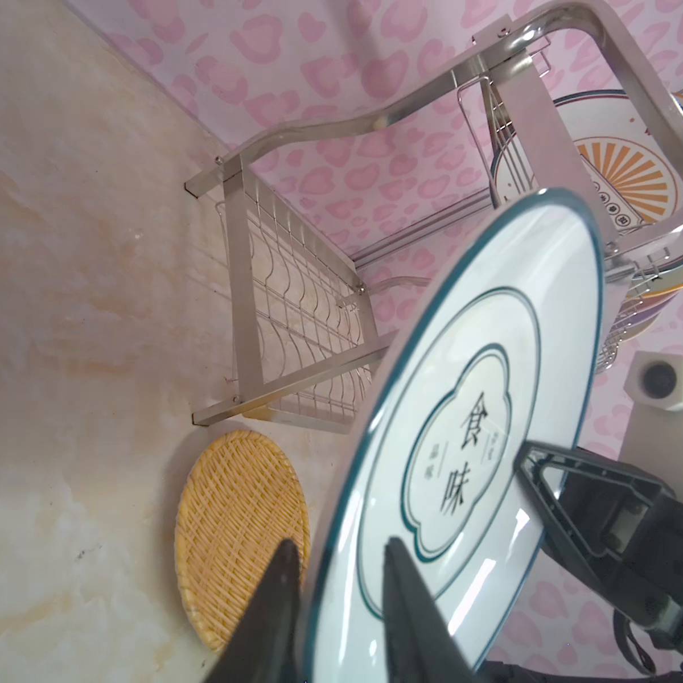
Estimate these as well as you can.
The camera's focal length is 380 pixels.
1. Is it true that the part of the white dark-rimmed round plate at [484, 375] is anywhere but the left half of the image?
Yes
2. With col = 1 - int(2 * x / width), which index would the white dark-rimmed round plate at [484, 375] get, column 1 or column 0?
Column 0
